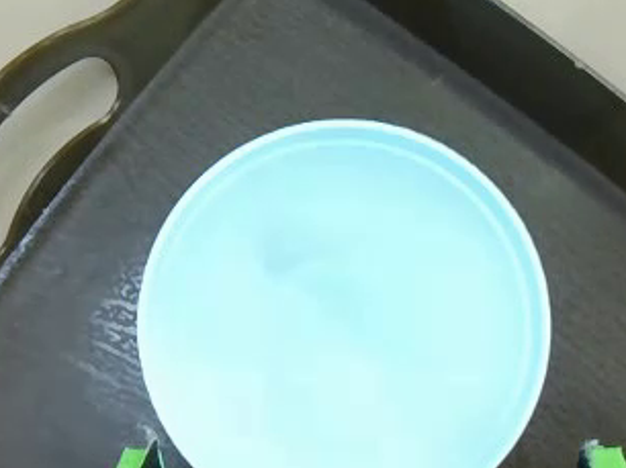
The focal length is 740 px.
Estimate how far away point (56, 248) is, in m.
0.242
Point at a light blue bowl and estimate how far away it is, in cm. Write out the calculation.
Pixel: (342, 313)
Opposite edges: (138, 326), (549, 326)
Size in the image = 549 - 138 = 411 px
Real size ≈ 11.1 cm
Depth = focal length × real size / size in the image = 740 × 11.1 / 411 = 20.0 cm
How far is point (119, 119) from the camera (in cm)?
25.3
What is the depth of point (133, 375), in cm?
23.8
